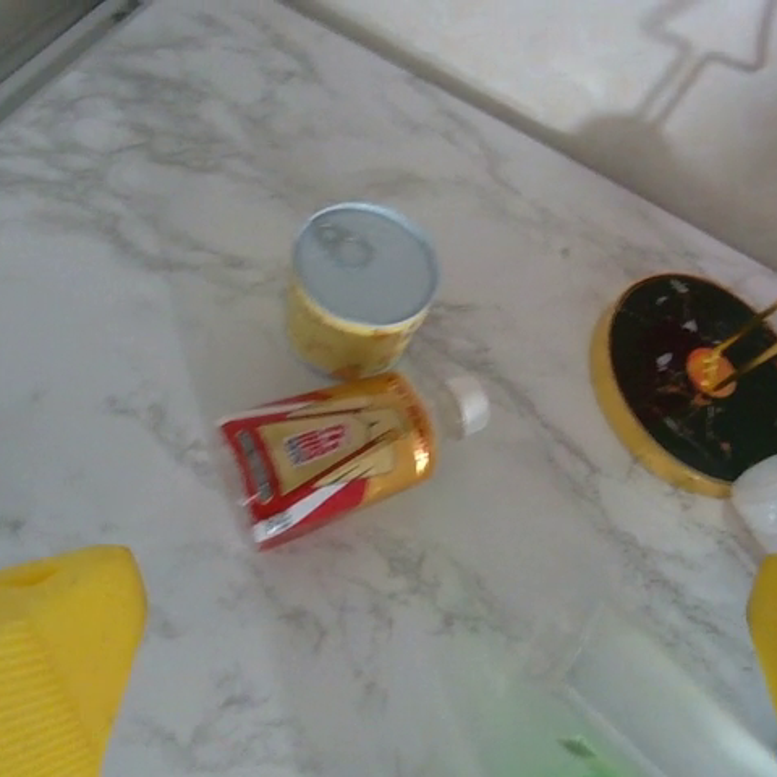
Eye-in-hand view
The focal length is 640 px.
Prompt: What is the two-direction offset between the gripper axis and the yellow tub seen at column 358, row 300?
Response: 4.4 cm to the left / 4.3 cm down

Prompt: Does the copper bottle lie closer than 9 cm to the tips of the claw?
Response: No

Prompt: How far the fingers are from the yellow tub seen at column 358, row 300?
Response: Approx. 22.8 cm

